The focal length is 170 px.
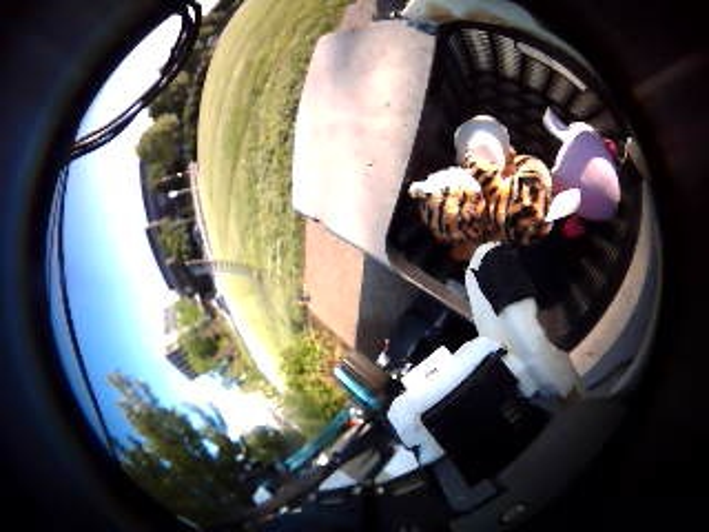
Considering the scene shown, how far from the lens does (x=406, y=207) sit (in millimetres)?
194

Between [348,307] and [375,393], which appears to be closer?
[375,393]

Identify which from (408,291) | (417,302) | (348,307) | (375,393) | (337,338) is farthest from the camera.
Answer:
(337,338)

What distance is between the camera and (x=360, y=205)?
39.0cm

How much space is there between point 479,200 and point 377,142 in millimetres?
260

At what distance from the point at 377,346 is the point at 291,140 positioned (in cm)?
204.1

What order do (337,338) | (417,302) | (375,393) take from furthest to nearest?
(337,338) > (417,302) > (375,393)

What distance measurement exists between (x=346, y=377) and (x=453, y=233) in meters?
0.396

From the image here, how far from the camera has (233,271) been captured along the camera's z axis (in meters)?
1.642

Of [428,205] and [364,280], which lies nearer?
[428,205]

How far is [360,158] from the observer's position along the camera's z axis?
33.5 cm

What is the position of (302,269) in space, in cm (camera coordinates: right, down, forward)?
(-56.3, 8.5, 185.2)

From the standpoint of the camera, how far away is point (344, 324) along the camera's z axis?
67.30 inches

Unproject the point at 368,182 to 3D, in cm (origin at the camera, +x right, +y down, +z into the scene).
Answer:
(3.6, -17.3, 34.7)

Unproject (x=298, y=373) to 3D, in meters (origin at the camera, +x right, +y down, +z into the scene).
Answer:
(-0.645, 1.327, 1.713)

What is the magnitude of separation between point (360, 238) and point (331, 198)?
0.136 meters

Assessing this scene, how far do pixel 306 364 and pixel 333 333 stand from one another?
0.515m

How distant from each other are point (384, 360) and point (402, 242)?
532mm

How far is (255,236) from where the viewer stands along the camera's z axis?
2.506m

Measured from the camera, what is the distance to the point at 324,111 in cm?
33.3

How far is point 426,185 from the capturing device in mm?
162

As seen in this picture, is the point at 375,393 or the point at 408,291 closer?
the point at 375,393

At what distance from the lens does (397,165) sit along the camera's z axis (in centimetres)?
28.9
